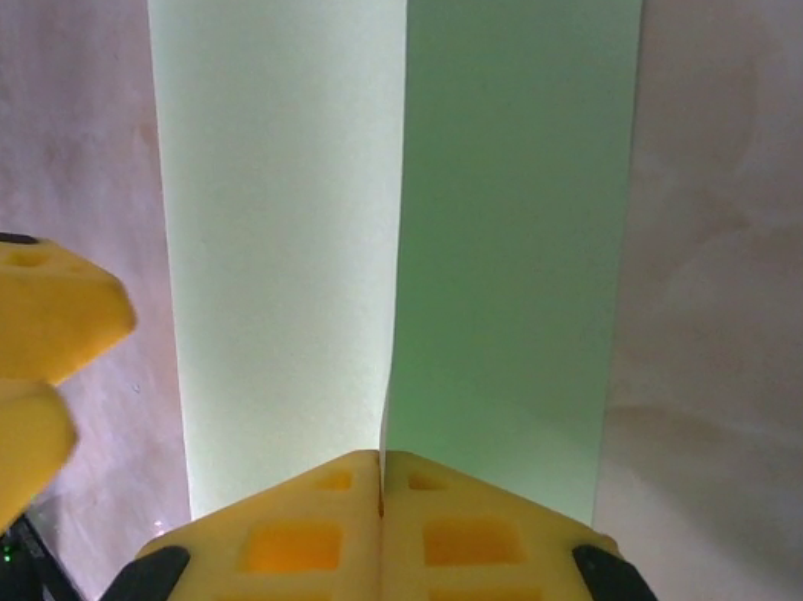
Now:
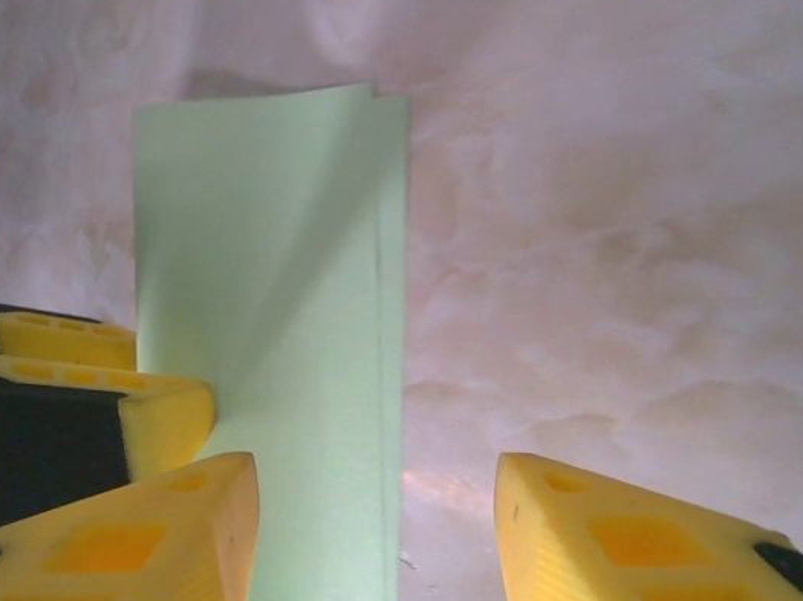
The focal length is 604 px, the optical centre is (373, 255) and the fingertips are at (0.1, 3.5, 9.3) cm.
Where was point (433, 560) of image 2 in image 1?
out of view
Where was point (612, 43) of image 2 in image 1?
out of view
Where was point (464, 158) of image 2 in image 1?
out of view
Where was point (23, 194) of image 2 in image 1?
[74, 86]
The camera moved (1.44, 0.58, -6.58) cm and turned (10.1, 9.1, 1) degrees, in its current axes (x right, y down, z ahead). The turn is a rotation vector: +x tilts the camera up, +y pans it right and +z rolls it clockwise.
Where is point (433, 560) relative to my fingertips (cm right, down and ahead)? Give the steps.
Same point in image 1: out of view, so can't triangulate
Depth by eye ≈ 15.8 cm
Right of the camera = (x - centre x) × depth / focal length = (433 - 373) × 15.8 / 604 = 1.6 cm
Down from the camera = (y - centre y) × depth / focal length = (560 - 255) × 15.8 / 604 = 8.0 cm
Offset = (right, down, depth) - fingertips = (1.6, 8.0, 15.8) - (0.1, 3.5, 9.3) = (1.5, 4.5, 6.5) cm
Would the fingertips close on that exact spot? no
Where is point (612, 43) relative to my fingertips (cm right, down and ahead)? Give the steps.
Same point in image 1: out of view, so can't triangulate
Depth by eye ≈ 12.6 cm
Right of the camera = (x - centre x) × depth / focal length = (612 - 373) × 12.6 / 604 = 5.0 cm
Down from the camera = (y - centre y) × depth / focal length = (43 - 255) × 12.6 / 604 = -4.4 cm
Offset = (right, down, depth) - fingertips = (5.0, -4.4, 12.6) - (0.1, 3.5, 9.3) = (4.9, -7.9, 3.3) cm
Would the fingertips close on that exact spot? no
